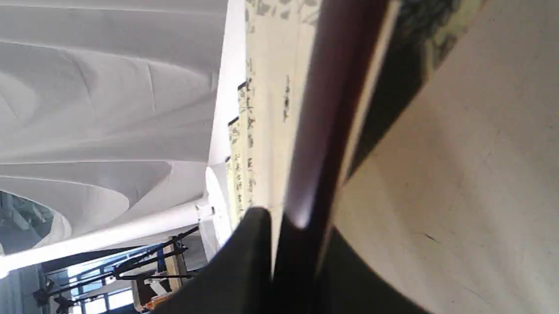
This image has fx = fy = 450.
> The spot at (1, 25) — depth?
128.7cm
